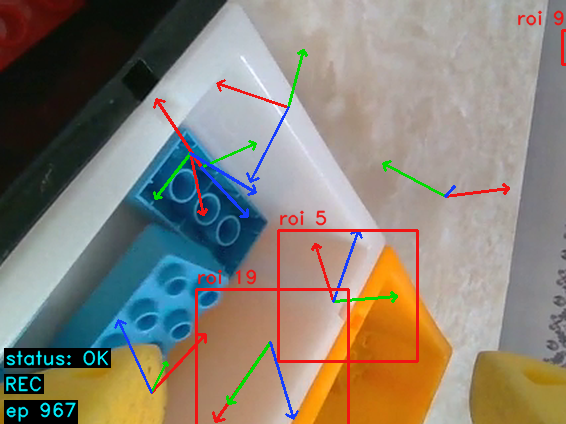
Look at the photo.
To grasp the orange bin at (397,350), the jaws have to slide right.
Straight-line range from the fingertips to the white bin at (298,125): 9 cm.
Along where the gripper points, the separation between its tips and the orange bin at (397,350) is 16 cm.
